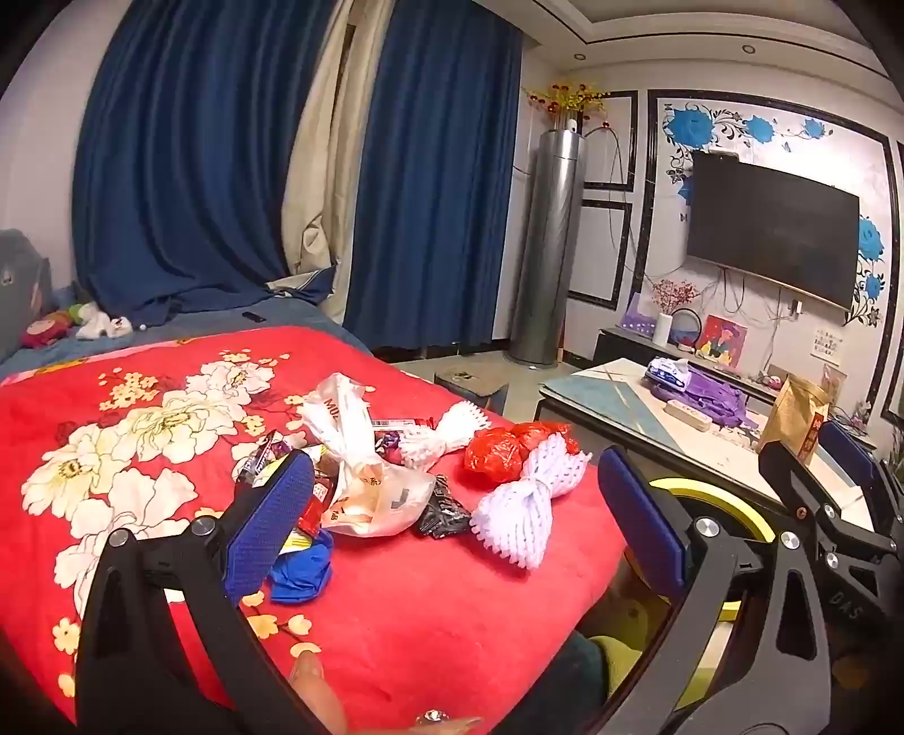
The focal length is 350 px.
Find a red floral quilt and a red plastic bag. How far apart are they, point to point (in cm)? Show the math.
Red floral quilt: at (400, 613), depth ≈ 17.2 cm
Red plastic bag: at (494, 453), depth ≈ 30.2 cm
Gap in the image plane ≈ 10.2 cm
Depth gap = 30.2 - 17.2 = 13.0 cm
Total distance = sqrt(gap in the image plane^2 + depth gap^2) = sqrt(10.2^2 + 13.0^2) = 16.5 cm
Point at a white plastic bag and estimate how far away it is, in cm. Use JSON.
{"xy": [381, 498], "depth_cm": 20.9}
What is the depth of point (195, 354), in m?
0.477
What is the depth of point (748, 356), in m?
1.552
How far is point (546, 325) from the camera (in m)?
2.472
